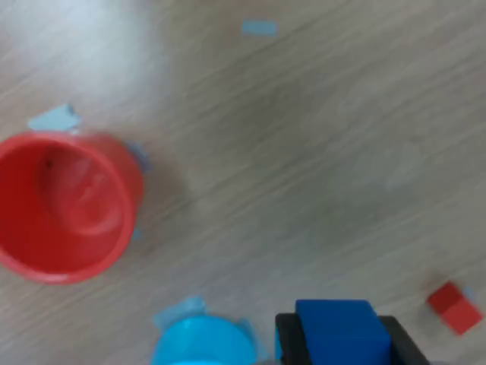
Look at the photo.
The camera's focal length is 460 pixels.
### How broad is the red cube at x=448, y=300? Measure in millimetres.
24 mm

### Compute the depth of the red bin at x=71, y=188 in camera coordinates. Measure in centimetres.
34.0 cm

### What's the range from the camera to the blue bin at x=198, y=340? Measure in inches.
13.1 in

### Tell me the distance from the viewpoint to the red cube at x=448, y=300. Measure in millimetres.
355 mm

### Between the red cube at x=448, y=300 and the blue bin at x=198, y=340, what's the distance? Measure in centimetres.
19.0 cm

